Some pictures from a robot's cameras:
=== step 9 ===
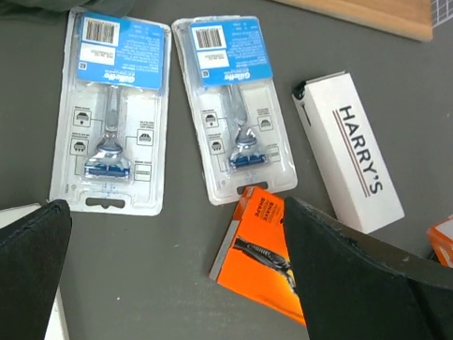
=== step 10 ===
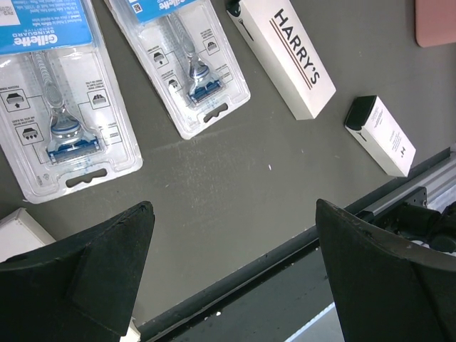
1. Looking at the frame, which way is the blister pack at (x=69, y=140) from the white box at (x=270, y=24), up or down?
down
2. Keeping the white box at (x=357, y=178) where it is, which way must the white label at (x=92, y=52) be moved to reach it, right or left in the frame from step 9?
right
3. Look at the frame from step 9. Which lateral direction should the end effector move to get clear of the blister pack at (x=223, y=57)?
left
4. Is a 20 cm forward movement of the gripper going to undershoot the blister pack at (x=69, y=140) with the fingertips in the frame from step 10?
no
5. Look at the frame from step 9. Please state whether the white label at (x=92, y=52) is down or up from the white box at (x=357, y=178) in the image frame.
up
